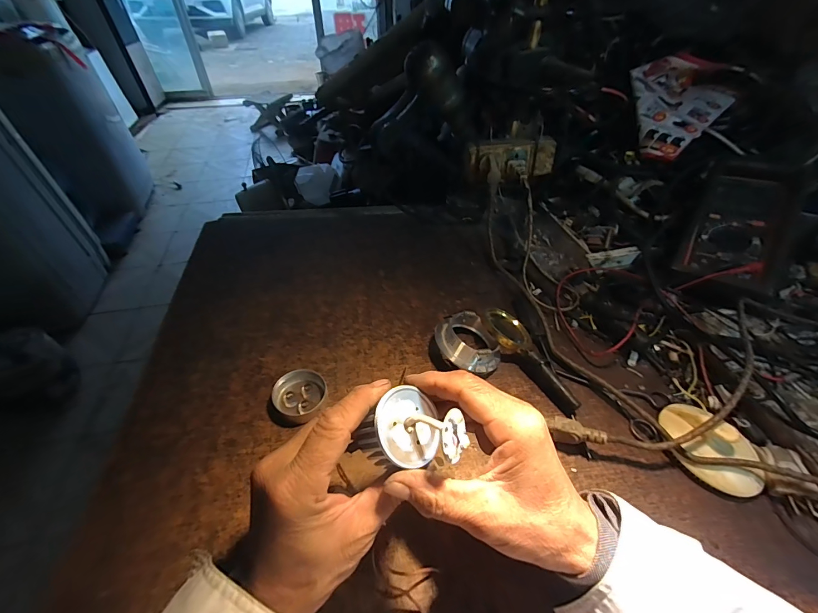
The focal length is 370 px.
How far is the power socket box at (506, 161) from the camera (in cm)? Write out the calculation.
Opposite edges: (467, 161), (555, 156)
True size ≈ 13.0 cm
Size in the image = √((555 - 467)² + (161 - 156)²) = 88 px
Distance = focal length · true size / size in the image = 370 · 13.0 / 88 = 54.7 cm
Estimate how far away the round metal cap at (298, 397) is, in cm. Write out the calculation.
Opposite edges: (299, 369), (299, 425)
True size ≈ 5.8 cm
Size in the image = 425 - 369 = 56 px
Distance = focal length · true size / size in the image = 370 · 5.8 / 56 = 38.3 cm
